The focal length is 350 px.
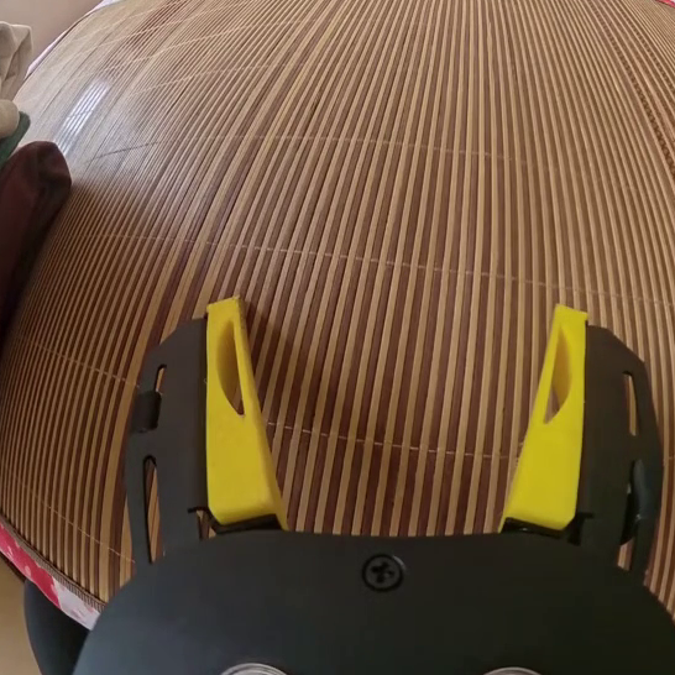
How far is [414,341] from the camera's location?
0.561ft

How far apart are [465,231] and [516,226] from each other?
0.032m

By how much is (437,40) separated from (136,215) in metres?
0.308

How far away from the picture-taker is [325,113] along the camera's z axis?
0.231 metres

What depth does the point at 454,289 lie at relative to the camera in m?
0.175

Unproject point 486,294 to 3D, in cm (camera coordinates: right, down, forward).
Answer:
(7.8, -2.2, 17.1)

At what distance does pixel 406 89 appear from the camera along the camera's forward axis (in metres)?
0.227

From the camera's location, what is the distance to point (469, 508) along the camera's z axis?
144 millimetres

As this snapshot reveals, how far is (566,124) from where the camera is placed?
0.195 meters

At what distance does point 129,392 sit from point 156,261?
86 millimetres

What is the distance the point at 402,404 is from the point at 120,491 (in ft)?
0.552

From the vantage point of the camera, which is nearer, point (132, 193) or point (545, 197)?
point (545, 197)

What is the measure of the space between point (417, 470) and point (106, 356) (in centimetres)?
19.8

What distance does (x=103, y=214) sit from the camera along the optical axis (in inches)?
9.73

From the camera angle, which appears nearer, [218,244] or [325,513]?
[325,513]

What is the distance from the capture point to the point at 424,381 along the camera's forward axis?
6.48 inches

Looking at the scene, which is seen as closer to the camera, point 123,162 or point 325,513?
point 325,513

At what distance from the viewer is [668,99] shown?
0.188m

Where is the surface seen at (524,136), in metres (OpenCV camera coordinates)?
(0.130, -0.143, 0.197)

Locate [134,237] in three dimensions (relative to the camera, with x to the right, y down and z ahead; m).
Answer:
(-0.151, -0.067, 0.229)

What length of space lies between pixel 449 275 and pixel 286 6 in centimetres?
41.8
